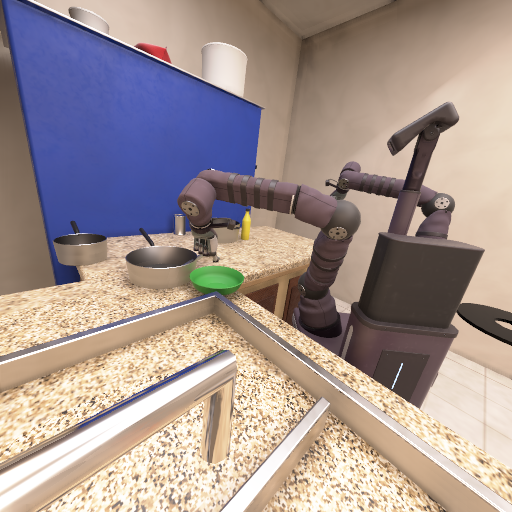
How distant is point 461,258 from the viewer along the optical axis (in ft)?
1.705

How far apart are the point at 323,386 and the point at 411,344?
320 millimetres

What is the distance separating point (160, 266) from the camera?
3.160 feet

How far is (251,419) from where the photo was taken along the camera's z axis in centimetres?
39.4

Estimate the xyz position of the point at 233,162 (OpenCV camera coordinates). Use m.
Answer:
(-0.174, -0.723, 1.701)

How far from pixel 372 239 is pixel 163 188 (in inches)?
85.09

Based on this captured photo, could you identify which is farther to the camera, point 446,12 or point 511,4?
point 446,12

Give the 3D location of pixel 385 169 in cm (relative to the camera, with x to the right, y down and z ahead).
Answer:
(132.7, -88.6, 225.3)

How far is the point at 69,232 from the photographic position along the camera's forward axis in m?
1.147

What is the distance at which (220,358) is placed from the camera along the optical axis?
0.147 metres

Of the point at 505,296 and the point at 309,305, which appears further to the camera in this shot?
the point at 505,296

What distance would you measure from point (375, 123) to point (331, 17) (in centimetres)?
120.5

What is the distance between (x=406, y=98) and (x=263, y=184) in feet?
7.985

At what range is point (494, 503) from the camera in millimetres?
273

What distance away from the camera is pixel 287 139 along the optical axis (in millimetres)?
3034

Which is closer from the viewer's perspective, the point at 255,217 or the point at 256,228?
the point at 256,228

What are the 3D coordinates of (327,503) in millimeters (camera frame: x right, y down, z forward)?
(98, 338, 300)

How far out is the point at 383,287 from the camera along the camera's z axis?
55.4cm

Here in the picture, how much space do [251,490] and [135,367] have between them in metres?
0.330

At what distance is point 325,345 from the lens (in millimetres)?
782

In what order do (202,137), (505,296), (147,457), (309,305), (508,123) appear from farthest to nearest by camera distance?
1. (505,296)
2. (508,123)
3. (202,137)
4. (309,305)
5. (147,457)

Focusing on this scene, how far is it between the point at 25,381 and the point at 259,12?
10.762 feet

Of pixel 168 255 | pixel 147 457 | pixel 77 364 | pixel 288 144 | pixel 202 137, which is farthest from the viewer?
pixel 288 144
